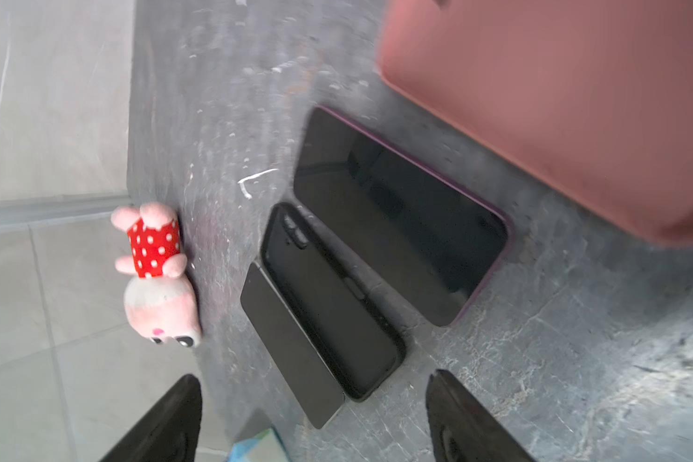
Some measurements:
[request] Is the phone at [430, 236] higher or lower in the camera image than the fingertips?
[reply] Higher
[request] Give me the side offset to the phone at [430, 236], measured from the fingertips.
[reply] Right 2.6 in
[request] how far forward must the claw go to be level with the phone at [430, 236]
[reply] Roughly 3.7 in
